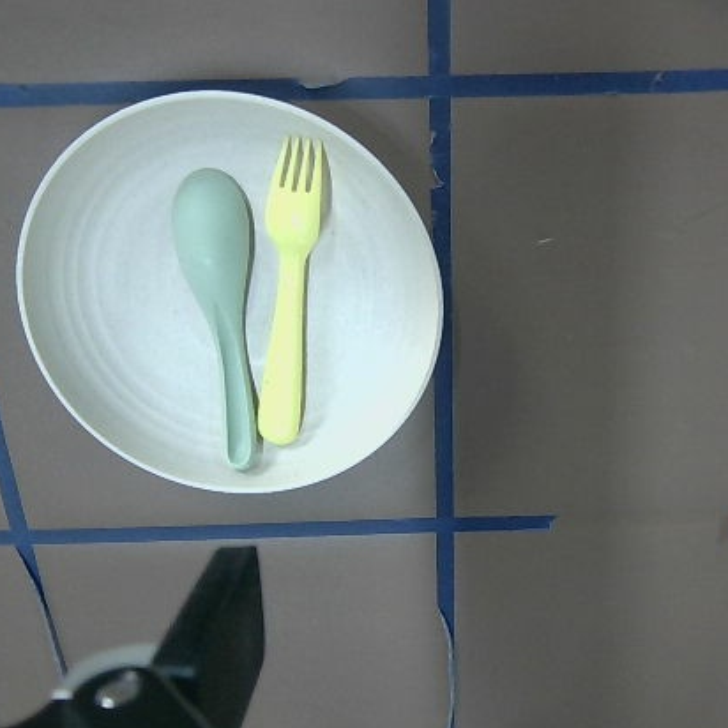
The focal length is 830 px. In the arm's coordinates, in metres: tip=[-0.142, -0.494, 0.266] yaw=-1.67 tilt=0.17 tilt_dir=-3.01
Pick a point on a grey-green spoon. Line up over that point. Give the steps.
Grey-green spoon: at (211, 204)
Going straight down, the gripper lands at: (460, 243)
Gap right in the picture ≈ -0.115 m
Gap up in the picture ≈ 0.026 m
Picture right, in the arm's axes = (cos(yaw), sin(yaw)) = (cos(-1.67), sin(-1.67)) = (-0.099, -0.995)
Picture up, in the arm's axes = (-sin(yaw), cos(yaw)) = (0.995, -0.099)
Move = gap right * picture right + gap up * picture up = -0.115 * (-0.099, -0.995) + 0.026 * (0.995, -0.099) = (0.037, 0.112) m
Target = tip + move = (-0.142, -0.494) + (0.037, 0.112) = (-0.105, -0.382) m
Length of the move = sqrt(0.037^2 + 0.112^2) = 0.118 m
Lined up to begin with (within 0.02 m)? 0.118 >= 0.02, so no
